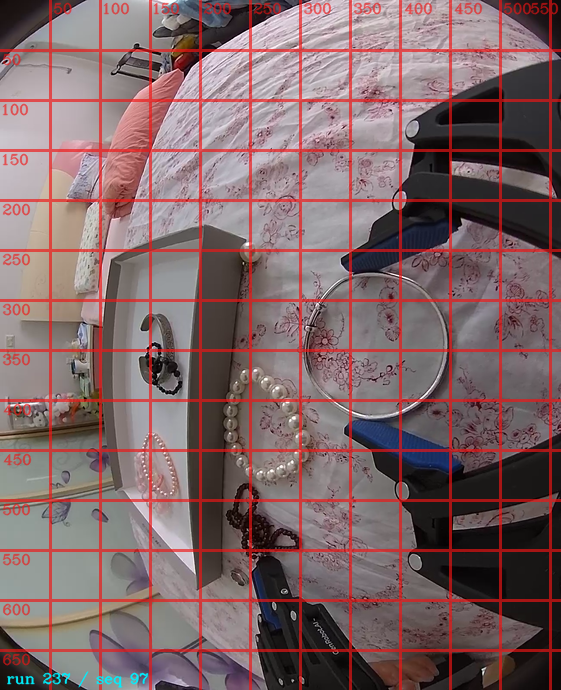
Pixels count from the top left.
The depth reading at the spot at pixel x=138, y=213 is 0.296 m.
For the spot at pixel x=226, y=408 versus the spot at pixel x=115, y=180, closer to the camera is the spot at pixel x=226, y=408.
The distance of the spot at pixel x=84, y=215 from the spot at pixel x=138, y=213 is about 1.900 m.
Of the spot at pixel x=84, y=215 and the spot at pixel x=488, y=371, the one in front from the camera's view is the spot at pixel x=488, y=371.
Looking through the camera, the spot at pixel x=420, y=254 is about 0.101 m away.
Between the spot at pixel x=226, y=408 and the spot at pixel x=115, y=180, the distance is 1.120 m.
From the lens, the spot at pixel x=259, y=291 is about 0.160 m away.
